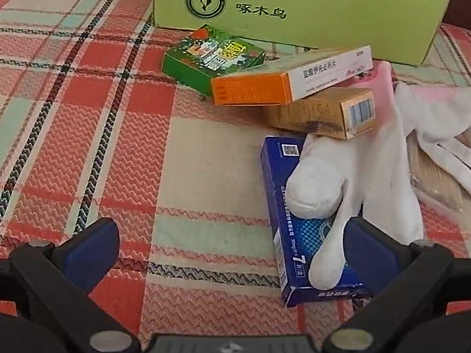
In the robot's view, is the brown box at [334, 111] narrower than 4 centimeters? Yes or no?
yes
which way does the brown box at [334, 111] move in the image to get to the blue box at [298, 237], up or down?
down
Horizontally speaking, does the brown box at [334, 111] need to move left or right to be in the middle of the image?
left
